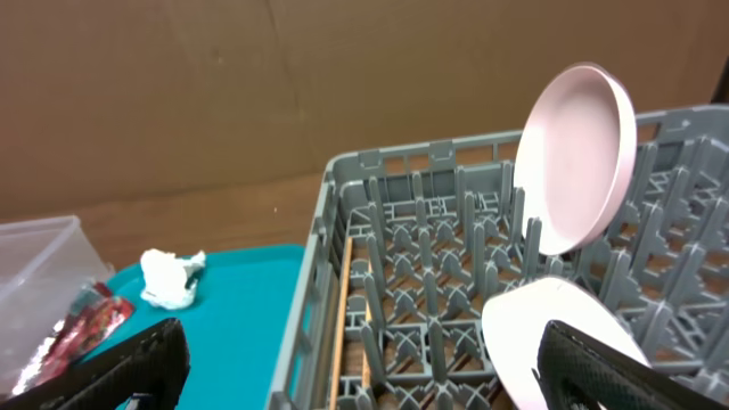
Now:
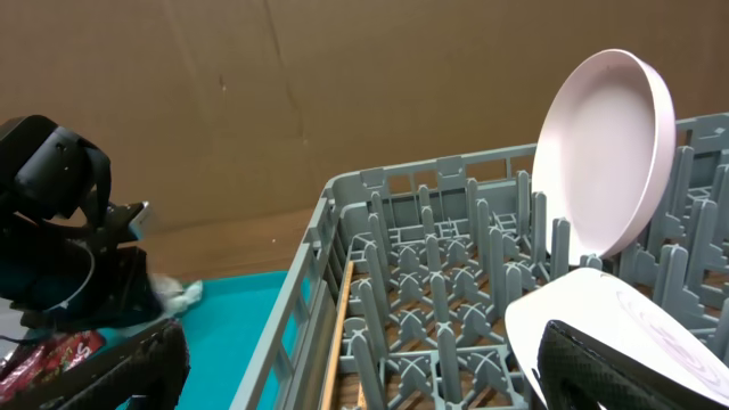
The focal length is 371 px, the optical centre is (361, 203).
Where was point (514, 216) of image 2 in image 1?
[497, 196]
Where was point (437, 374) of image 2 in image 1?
[426, 343]
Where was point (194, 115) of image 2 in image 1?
[190, 86]
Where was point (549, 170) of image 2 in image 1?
[531, 160]
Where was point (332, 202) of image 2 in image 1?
[332, 183]
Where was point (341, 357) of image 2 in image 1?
[346, 327]
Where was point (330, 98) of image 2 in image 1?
[327, 71]
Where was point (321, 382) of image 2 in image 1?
[331, 349]
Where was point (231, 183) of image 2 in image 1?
[230, 151]
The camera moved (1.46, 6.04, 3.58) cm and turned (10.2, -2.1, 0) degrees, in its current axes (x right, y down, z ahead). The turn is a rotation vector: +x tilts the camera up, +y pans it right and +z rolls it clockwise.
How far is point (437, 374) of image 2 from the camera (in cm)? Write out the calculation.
Match in image 1: (426, 343)
Lens distortion: small
Corrected for the turn = (426, 343) rotated by (-10.2, 2.1, 0) degrees = (447, 426)
Shift in y = 426 - 374 = 52 px
Pixels from centre = 426 - 203 = 223 px
Depth = (focal length * move down - pixels from centre * move ahead) / shift = (371 * 6.04 - 223 * 3.58) / 52 = (2240.84 - 798.34) / 52 = 1442.5 / 52 = 27.7 cm
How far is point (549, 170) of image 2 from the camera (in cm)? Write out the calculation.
Match in image 1: (531, 160)
Lens distortion: small
Corrected for the turn = (531, 160) rotated by (-10.2, 2.1, 0) degrees = (547, 226)
Shift in y = 226 - 170 = 56 px
Pixels from centre = 226 - 203 = 23 px
Depth = (focal length * move down - pixels from centre * move ahead) / shift = (371 * 6.04 - 23 * 3.58) / 56 = (2240.84 - 82.34) / 56 = 2158.5 / 56 = 38.5 cm
